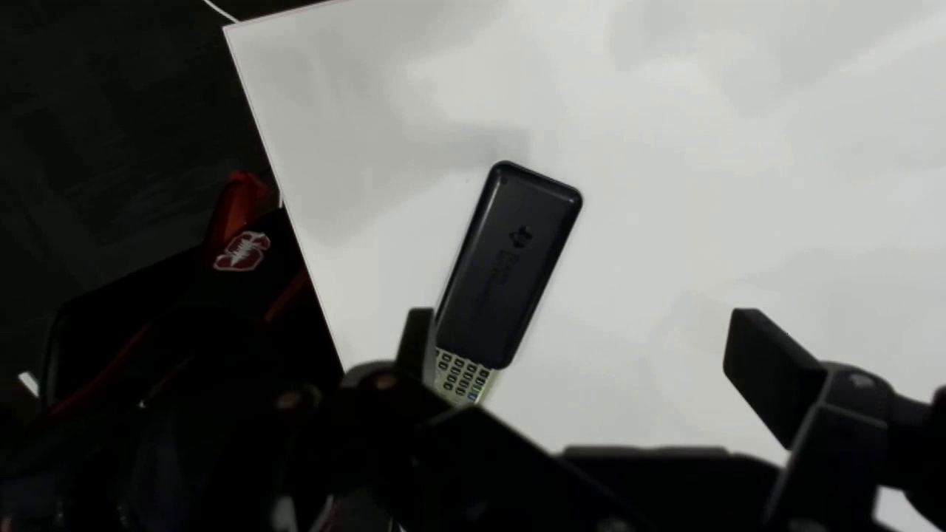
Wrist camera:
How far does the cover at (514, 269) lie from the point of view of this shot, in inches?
roughly 19 in
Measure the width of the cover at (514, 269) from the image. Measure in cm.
roughly 8 cm
